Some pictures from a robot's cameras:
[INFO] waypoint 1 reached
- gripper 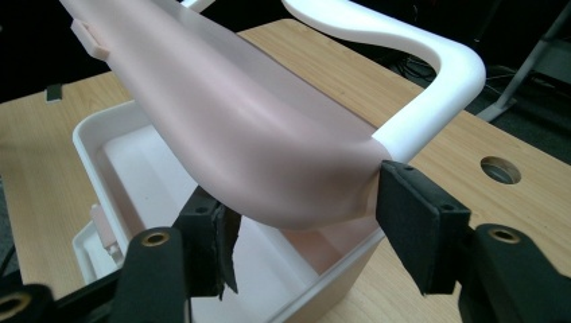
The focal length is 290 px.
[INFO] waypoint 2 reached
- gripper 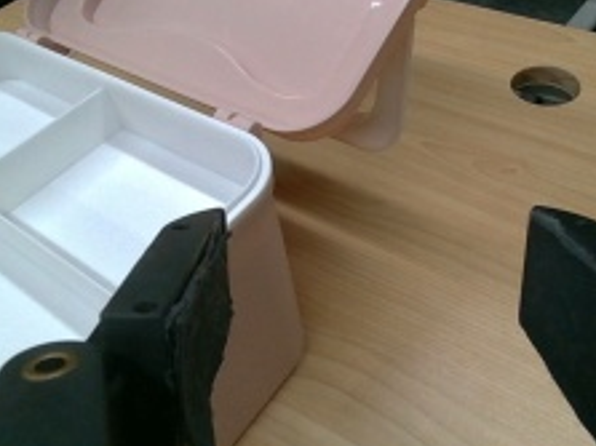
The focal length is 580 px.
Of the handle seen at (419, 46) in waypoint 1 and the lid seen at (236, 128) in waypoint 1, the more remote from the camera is the handle.
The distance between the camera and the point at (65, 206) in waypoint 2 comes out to 25.0 centimeters.
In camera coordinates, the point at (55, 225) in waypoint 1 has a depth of 31.1 centimeters.
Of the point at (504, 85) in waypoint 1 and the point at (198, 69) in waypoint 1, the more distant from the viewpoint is the point at (504, 85) in waypoint 1.
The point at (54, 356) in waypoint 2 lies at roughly 6.7 centimeters from the camera.
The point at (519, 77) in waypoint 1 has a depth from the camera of 140.6 centimeters.
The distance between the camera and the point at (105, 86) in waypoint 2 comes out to 27.1 centimeters.
